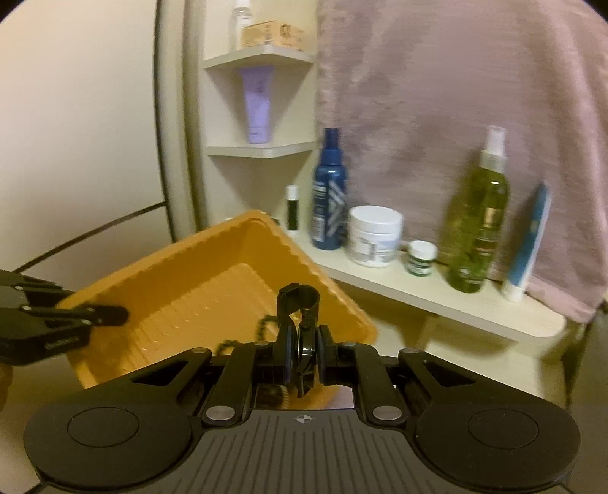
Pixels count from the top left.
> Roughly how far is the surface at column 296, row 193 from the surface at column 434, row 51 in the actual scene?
26 centimeters.
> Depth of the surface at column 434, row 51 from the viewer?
22 centimeters.
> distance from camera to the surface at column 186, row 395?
6 centimeters.
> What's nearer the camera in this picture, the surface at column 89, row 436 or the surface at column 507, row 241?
The surface at column 89, row 436.
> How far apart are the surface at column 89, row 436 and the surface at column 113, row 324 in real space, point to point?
22 centimeters.
